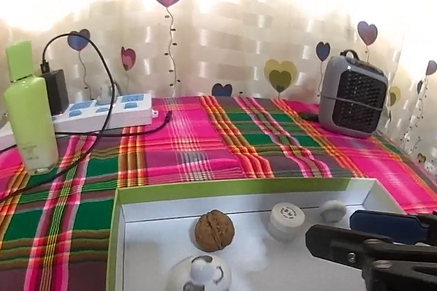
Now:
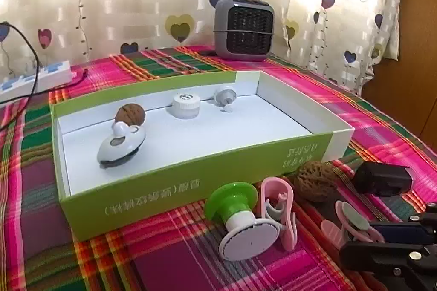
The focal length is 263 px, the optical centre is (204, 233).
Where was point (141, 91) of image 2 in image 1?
[232, 190]
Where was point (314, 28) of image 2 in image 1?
[415, 98]
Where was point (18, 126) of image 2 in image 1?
[77, 179]
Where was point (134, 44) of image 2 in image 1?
[228, 87]
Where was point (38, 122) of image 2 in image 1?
[100, 184]
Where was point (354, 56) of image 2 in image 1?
out of view
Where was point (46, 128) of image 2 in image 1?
[107, 199]
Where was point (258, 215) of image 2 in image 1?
out of view
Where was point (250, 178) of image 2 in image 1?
out of view
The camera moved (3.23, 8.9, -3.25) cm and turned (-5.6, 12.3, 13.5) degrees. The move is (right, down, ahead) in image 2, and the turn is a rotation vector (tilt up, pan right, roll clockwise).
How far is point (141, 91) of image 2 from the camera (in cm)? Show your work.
Match in image 1: (232, 190)
Lens distortion: too large to triangulate
Depth by eye ≈ 22.8 cm
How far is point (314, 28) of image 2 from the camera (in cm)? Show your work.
Match in image 1: (415, 98)
Lens distortion: too large to triangulate
Depth by eye ≈ 56.1 cm
